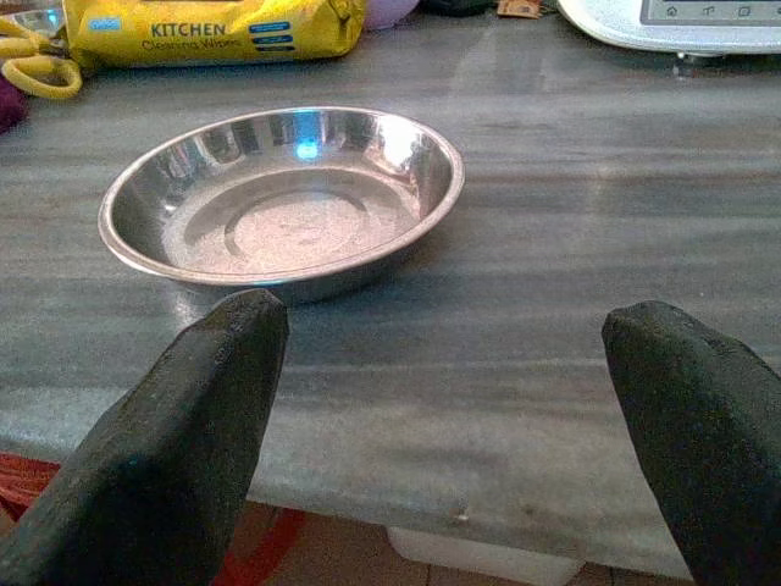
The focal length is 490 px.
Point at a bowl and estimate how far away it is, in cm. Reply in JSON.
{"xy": [299, 202], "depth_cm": 25.7}
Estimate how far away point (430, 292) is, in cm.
21.3
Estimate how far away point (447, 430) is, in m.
0.164
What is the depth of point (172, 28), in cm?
40.7
